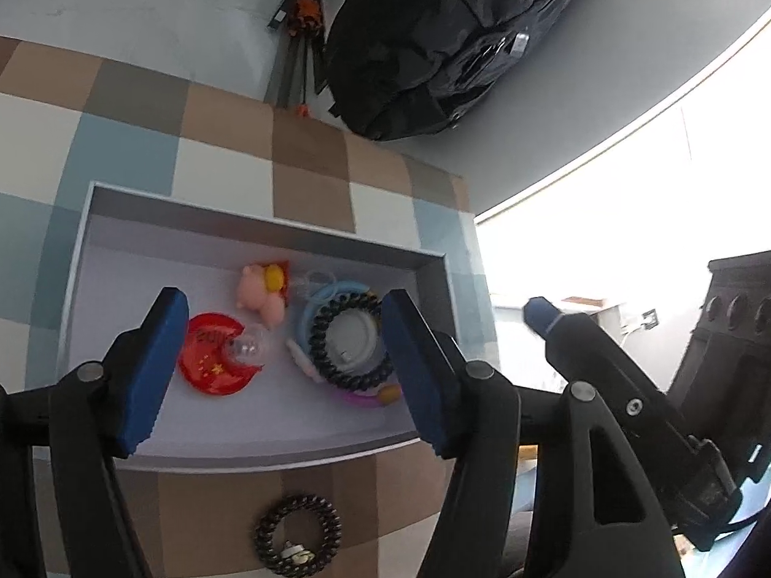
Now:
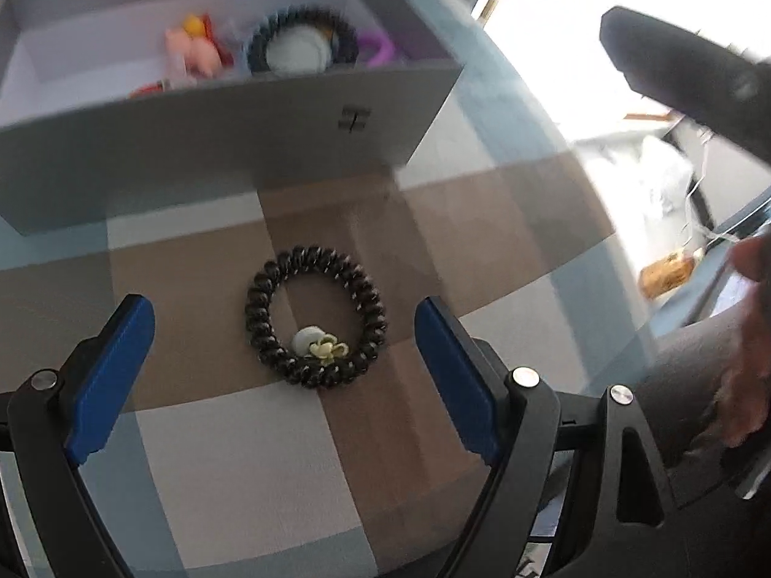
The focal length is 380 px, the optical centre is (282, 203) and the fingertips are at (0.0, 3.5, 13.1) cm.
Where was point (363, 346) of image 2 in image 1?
[323, 556]
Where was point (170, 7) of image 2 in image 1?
[256, 247]
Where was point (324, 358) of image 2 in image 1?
[299, 562]
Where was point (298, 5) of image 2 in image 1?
[365, 292]
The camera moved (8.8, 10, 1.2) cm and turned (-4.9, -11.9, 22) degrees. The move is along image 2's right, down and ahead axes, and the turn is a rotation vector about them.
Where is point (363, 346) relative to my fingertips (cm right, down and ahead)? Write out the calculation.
Same point in image 1: (323, 556)
Lens distortion: too large to triangulate
Depth by eye ≈ 12.2 cm
Right of the camera ≈ 2.8 cm
Down from the camera ≈ 4.9 cm
From the fingertips = (right, down, depth) - fingertips = (2.8, 4.9, 12.2) - (0.0, 3.5, 13.1) = (2.8, 1.4, -0.9) cm
Would the fingertips close on that exact spot? maybe
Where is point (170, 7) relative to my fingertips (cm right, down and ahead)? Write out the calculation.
Same point in image 1: (256, 247)
Lens distortion: too large to triangulate
Depth by eye ≈ 16.5 cm
Right of the camera ≈ -5.6 cm
Down from the camera ≈ -9.8 cm
From the fingertips = (right, down, depth) - fingertips = (-5.6, -9.8, 16.5) - (0.0, 3.5, 13.1) = (-5.6, -13.3, 3.4) cm
Would the fingertips close on that exact spot? no
